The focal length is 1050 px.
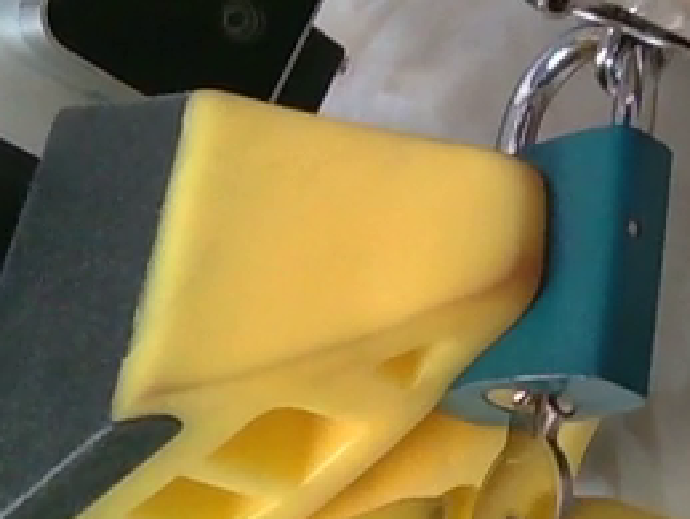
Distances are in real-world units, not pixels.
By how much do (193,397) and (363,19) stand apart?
0.234 metres

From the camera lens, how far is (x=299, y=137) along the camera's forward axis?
0.101 meters

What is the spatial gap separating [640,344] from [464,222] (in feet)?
0.063

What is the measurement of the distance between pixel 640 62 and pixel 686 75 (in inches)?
3.45

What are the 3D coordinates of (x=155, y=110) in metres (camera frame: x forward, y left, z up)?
(0.110, 0.019, 0.015)

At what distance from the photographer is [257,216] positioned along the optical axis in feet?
0.320

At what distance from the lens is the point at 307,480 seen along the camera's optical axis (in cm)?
10.5

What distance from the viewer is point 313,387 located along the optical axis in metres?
0.094

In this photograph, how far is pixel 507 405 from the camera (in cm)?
10.0

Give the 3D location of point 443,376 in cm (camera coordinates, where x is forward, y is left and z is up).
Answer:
(9.7, -0.9, -1.1)

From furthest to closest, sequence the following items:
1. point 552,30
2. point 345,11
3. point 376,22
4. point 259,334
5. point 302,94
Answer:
point 345,11
point 376,22
point 552,30
point 302,94
point 259,334

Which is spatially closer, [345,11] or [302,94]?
[302,94]

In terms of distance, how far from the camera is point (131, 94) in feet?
0.551

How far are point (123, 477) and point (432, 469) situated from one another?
3.0 centimetres

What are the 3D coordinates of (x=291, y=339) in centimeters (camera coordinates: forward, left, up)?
(9.2, 0.4, -0.7)

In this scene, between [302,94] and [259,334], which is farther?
[302,94]

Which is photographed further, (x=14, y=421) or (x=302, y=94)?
(x=302, y=94)

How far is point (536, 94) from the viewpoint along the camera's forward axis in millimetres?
108

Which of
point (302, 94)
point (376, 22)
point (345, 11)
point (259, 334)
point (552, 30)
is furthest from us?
point (345, 11)

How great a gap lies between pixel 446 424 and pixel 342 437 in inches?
0.43

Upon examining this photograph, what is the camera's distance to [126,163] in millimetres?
111

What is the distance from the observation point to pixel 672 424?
0.519 ft
